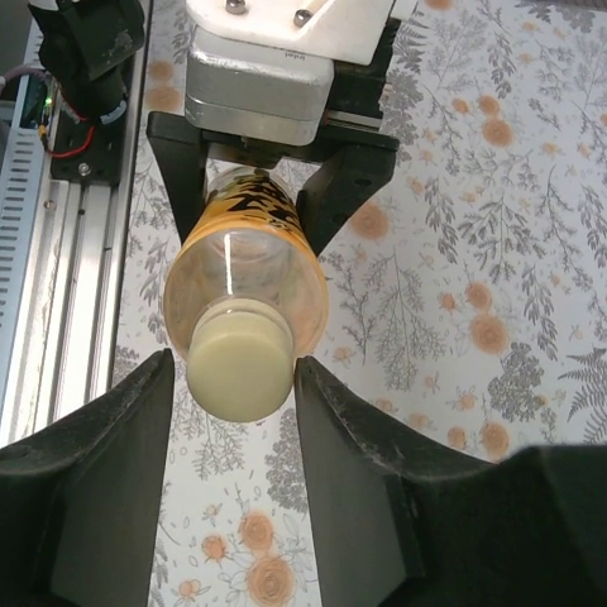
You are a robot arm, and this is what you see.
The lateral shift required before the jaws line up with the pale yellow cap is 2mm to the right.
